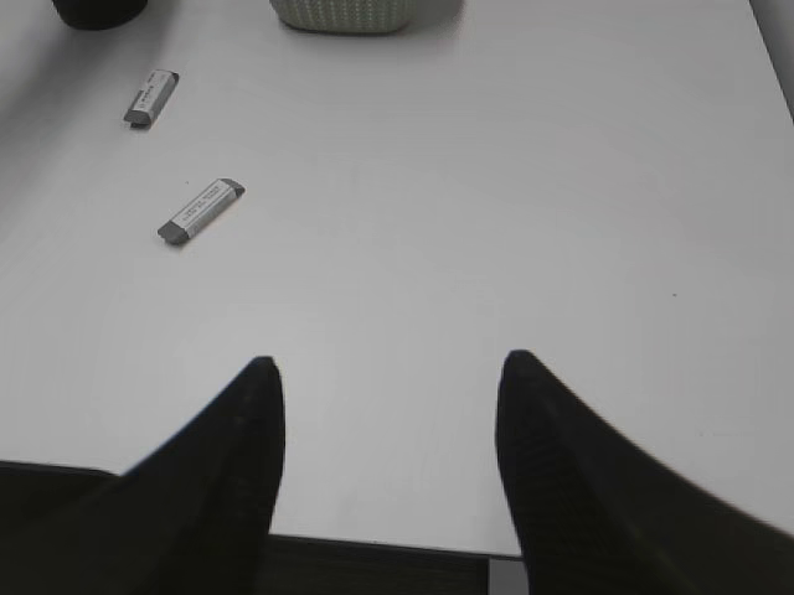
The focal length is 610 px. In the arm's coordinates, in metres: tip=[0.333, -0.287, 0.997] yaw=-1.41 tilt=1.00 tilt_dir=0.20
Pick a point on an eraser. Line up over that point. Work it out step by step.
Eraser: pixel (158, 87)
Going straight down, the gripper lands at: (408, 566)
Offset right in the picture ≈ -0.182 m
Offset up in the picture ≈ 0.330 m
Picture right, in the arm's axes = (cos(yaw), sin(yaw)) = (cos(-1.41), sin(-1.41)) = (0.160, -0.987)
Picture up, in the arm's axes = (-sin(yaw), cos(yaw)) = (0.987, 0.160)
Move = offset right * picture right + offset up * picture up = -0.182 * (0.160, -0.987) + 0.330 * (0.987, 0.160) = (0.297, 0.232) m
New position = tip + move = (0.333, -0.287) + (0.297, 0.232) = (0.630, -0.055) m
Length of the move = sqrt(0.297^2 + 0.232^2) = 0.377 m
Lined up to begin with (within 0.02 m)? 0.377 >= 0.02, so no
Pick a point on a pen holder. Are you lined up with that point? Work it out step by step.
Pen holder: pixel (370, 17)
Going straight down, the gripper lands at: (408, 566)
Offset right in the picture ≈ -0.021 m
Offset up in the picture ≈ 0.397 m
Picture right, in the arm's axes = (cos(yaw), sin(yaw)) = (cos(-1.41), sin(-1.41)) = (0.160, -0.987)
Picture up, in the arm's axes = (-sin(yaw), cos(yaw)) = (0.987, 0.160)
Move = offset right * picture right + offset up * picture up = -0.021 * (0.160, -0.987) + 0.397 * (0.987, 0.160) = (0.388, 0.084) m
New position = tip + move = (0.333, -0.287) + (0.388, 0.084) = (0.721, -0.203) m
Length of the move = sqrt(0.388^2 + 0.084^2) = 0.397 m
Lined up (within 0.02 m)? 0.397 >= 0.02, so no
